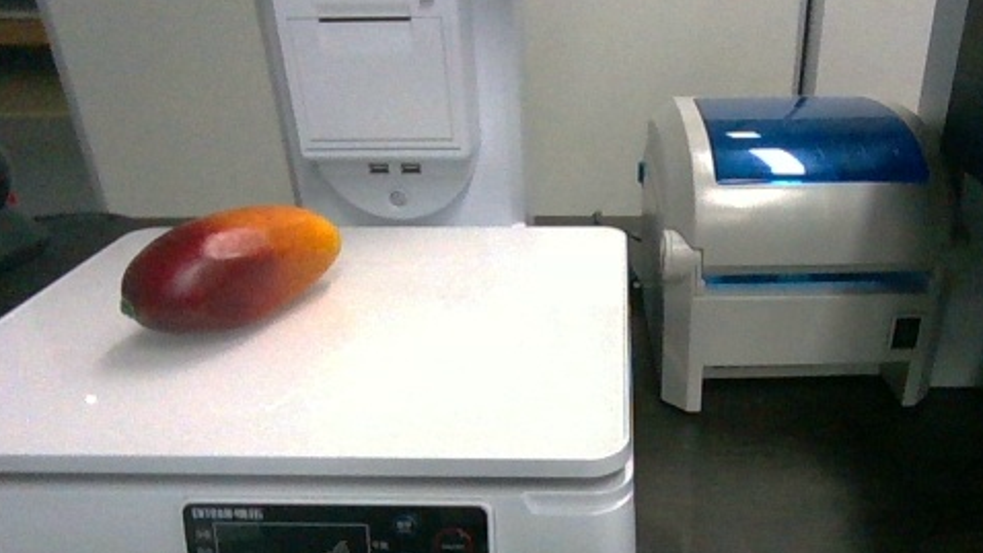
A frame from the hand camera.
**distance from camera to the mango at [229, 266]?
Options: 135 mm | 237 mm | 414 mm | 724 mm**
414 mm

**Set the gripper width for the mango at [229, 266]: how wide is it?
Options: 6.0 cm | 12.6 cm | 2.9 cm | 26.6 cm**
6.0 cm

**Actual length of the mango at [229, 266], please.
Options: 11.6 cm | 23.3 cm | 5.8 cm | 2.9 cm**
11.6 cm

